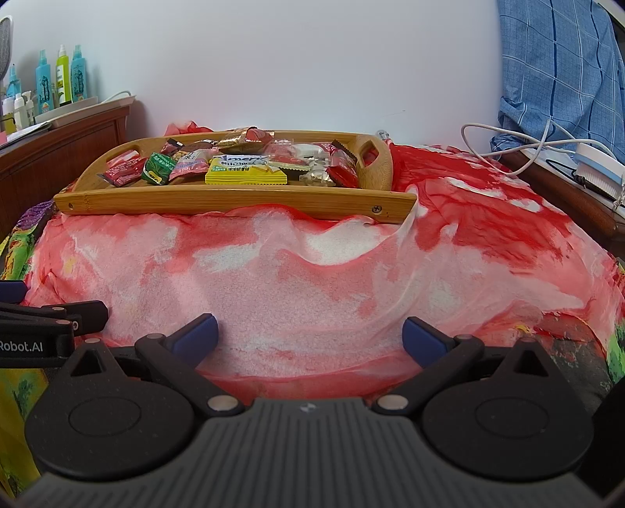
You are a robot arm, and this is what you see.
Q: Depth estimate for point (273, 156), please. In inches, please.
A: 12.0
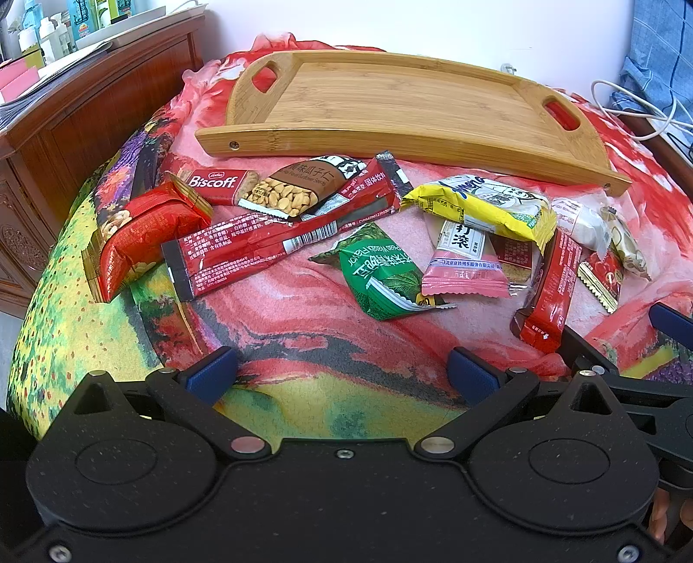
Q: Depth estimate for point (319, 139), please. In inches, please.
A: 8.6
